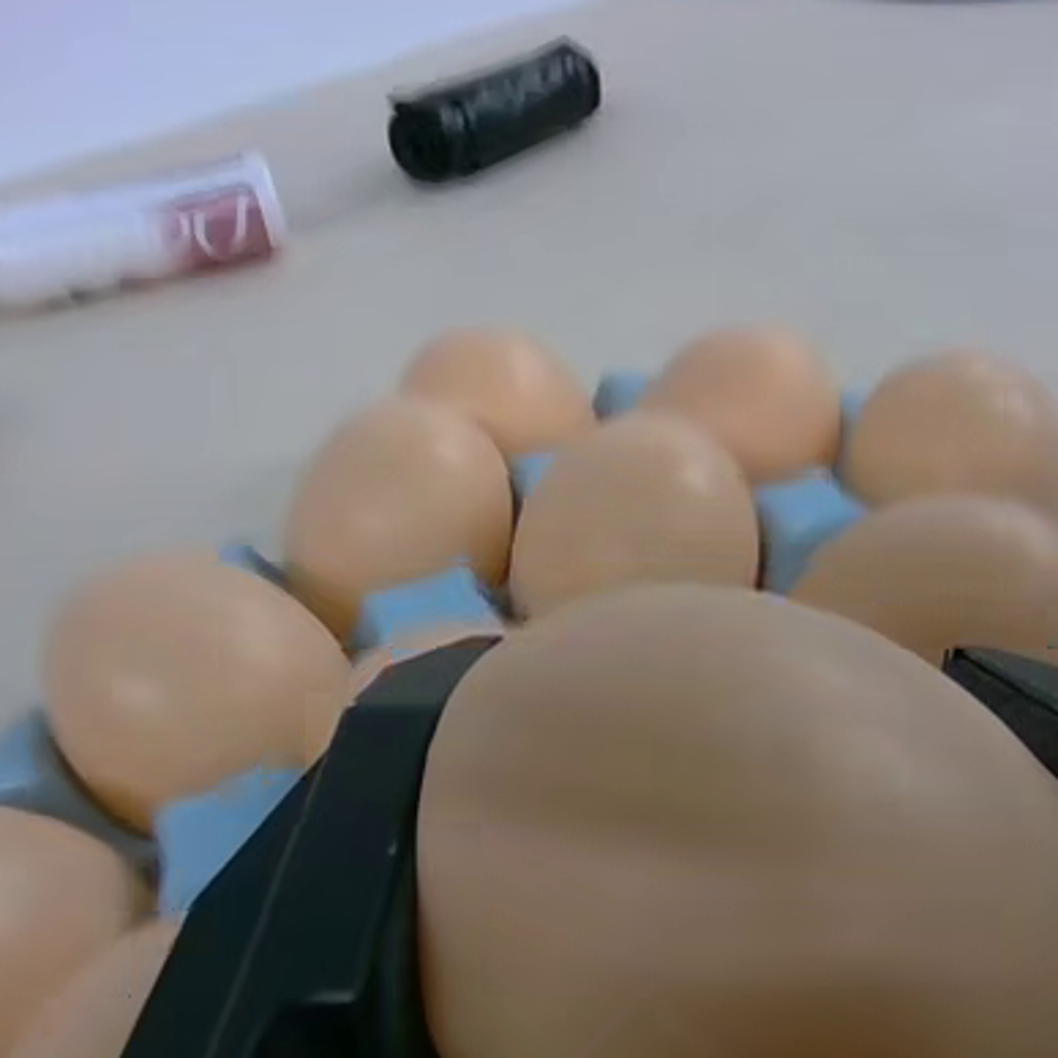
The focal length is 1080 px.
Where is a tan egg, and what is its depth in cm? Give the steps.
Pixel: (184, 666)
Edges: (56, 734), (308, 617)
Span in pixels = √((308 - 56)² + (734 - 617)²) = 278 px
True span ≈ 3.8 cm
Distance = focal length × true span / span in pixels = 1080 × 3.8 / 278 = 14.8 cm
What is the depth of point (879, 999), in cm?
5.9
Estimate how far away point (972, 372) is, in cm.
20.1
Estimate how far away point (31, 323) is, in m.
0.421
